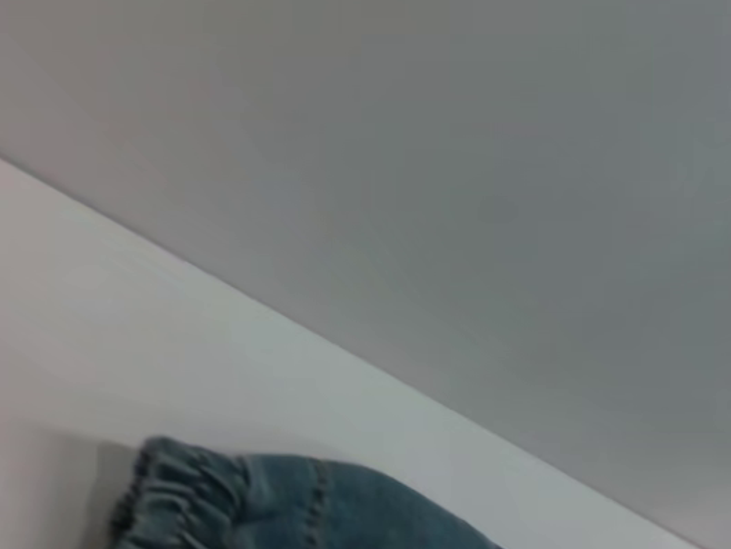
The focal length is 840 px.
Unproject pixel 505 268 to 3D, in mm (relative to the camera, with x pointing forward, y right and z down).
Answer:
(431, 72, -3)

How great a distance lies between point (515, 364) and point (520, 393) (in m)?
0.031

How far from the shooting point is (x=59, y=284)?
0.340m

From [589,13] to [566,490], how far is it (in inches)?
13.83

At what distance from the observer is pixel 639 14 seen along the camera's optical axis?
33.0cm

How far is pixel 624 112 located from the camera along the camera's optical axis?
364mm

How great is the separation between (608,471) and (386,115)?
34.5 centimetres

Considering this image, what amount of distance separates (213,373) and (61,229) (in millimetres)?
90

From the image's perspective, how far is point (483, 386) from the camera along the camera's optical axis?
50.6 centimetres

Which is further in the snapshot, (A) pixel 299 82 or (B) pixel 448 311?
(B) pixel 448 311

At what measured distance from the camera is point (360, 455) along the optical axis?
1.390 feet

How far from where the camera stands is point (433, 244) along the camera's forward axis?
415 millimetres

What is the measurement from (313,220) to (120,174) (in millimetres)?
89

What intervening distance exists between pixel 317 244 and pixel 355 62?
103 millimetres

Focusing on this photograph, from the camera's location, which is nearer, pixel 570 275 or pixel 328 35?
pixel 328 35

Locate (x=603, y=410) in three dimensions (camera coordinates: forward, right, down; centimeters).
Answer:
(53.1, 14.9, 8.5)

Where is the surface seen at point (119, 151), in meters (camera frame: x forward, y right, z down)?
(0.361, -0.105, -0.053)

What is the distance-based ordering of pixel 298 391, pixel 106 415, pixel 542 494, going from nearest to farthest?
pixel 106 415 → pixel 298 391 → pixel 542 494

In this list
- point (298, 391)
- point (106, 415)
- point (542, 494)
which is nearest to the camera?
point (106, 415)

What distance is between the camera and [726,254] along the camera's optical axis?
17.02 inches

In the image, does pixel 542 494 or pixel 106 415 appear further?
pixel 542 494

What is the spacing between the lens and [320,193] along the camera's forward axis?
0.387 metres

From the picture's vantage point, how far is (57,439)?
29.6cm
